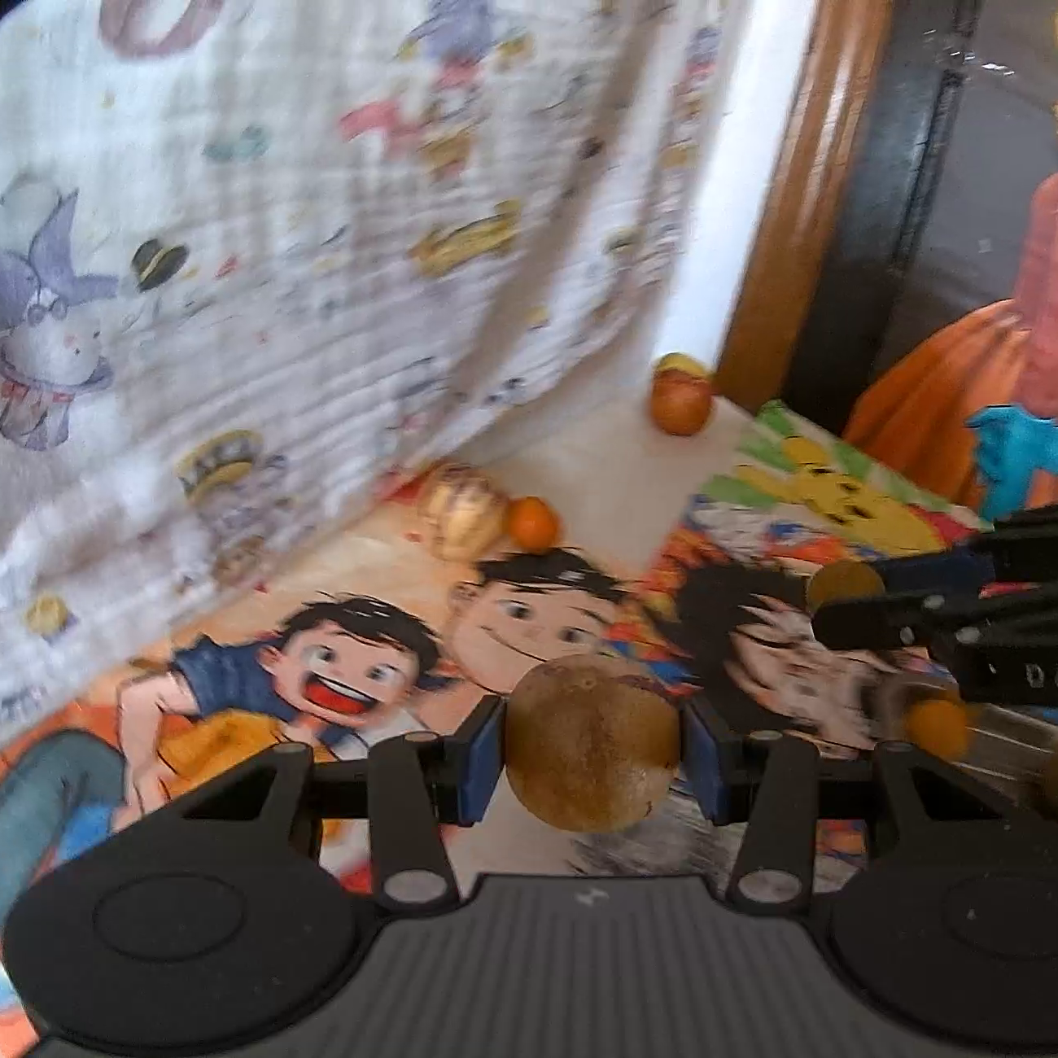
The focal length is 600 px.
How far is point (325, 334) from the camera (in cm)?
18.9
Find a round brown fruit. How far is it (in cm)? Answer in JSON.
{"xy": [589, 725], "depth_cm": 13.2}
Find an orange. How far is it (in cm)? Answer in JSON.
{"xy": [531, 519], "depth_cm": 32.4}
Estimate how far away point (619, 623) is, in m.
0.303
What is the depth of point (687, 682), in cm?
28.0
